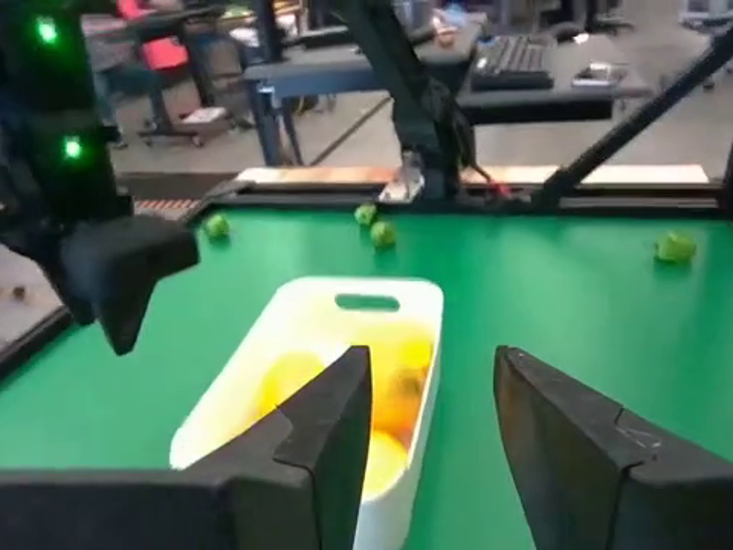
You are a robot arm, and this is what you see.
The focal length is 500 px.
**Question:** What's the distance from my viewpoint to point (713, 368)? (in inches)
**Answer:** ~15 in

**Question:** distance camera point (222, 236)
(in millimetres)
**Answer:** ~726 mm

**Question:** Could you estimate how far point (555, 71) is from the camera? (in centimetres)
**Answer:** ~102 cm

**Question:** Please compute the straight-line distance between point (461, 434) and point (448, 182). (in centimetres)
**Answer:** ~40 cm

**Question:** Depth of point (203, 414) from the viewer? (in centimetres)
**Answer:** ~32 cm

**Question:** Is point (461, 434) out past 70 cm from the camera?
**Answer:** nope

